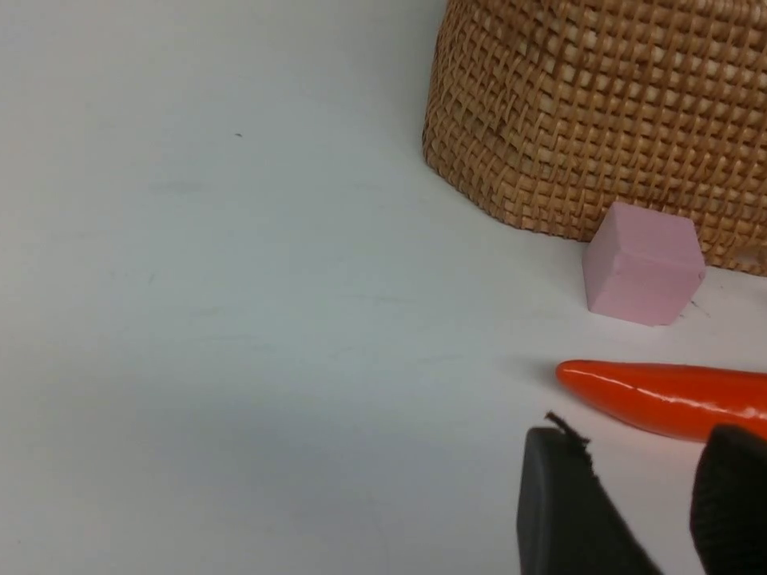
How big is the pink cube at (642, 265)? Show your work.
Real size ≈ 5.0 cm
Opposite edges: (585, 252), (702, 280)
Size in pixels = √((702 − 585)² + (280 − 252)²) = 120 px
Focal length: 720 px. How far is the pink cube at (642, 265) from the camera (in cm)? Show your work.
Depth = focal length × real size ÷ size in pixels = 720 × 5.0 ÷ 120 = 30.0 cm
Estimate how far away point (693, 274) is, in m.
0.285
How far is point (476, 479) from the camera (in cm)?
23.4
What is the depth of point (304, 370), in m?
0.254
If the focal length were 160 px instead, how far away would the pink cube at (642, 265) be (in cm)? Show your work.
Depth = focal length × real size ÷ size in pixels = 160 × 5.0 ÷ 120 = 6.7 cm
